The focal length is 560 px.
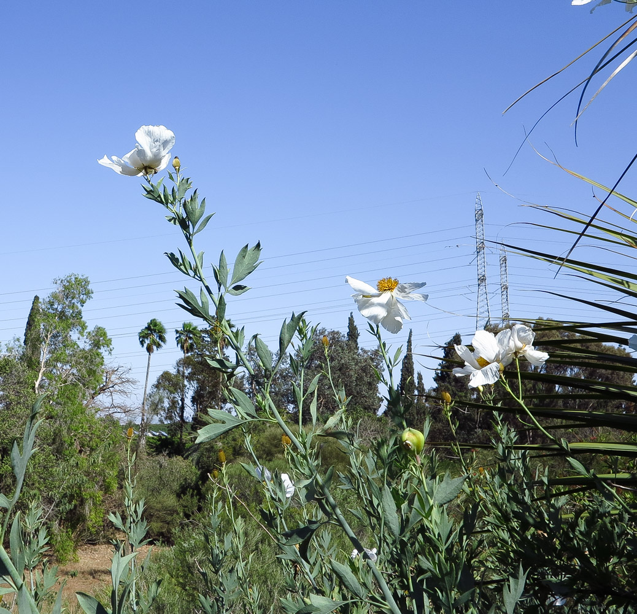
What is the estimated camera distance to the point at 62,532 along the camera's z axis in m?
12.6

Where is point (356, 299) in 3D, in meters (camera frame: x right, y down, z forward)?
(0.08, -0.01, 1.16)

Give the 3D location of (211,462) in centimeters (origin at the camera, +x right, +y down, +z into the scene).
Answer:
(-277, 401, 1445)

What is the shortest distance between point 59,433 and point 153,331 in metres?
15.5

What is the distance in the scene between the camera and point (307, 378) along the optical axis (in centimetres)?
2542

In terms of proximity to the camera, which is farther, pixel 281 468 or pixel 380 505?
pixel 281 468

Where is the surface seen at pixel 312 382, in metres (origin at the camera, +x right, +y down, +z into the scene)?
(-0.01, 0.14, 1.00)

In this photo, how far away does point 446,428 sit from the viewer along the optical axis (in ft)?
42.8

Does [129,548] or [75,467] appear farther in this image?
[75,467]

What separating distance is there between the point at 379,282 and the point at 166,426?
26.8 meters

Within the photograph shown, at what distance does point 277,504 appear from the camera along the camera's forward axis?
1.58 meters

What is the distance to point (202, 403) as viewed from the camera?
24.0m

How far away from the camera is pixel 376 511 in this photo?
0.94 meters

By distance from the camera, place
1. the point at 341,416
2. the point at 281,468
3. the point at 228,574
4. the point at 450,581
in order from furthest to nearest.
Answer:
the point at 281,468 > the point at 228,574 > the point at 341,416 > the point at 450,581

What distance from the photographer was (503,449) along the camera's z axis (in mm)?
1415

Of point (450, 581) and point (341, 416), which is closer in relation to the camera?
point (450, 581)

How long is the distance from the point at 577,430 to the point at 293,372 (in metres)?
9.35

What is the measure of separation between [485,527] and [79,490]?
1319 cm

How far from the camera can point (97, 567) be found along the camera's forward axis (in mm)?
11867

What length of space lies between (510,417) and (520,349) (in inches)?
547

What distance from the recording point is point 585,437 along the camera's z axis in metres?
10.2

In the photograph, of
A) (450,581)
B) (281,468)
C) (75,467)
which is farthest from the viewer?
(75,467)

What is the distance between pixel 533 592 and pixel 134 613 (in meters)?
0.82
